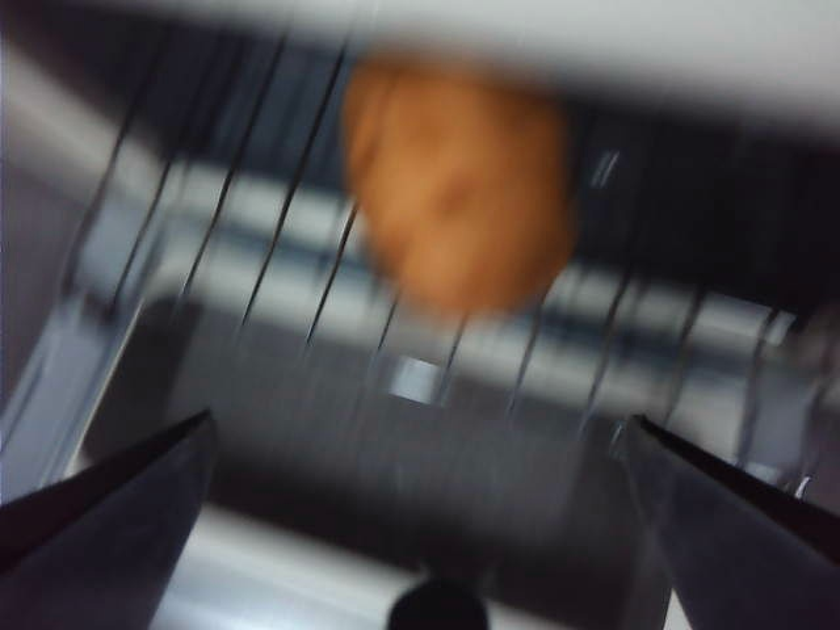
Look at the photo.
1 inch wide hole, the potato at (x=460, y=197) pass or not -> no
Need depth of the potato at (x=460, y=197) from the camera. Use inches. -> about 5.8 inches
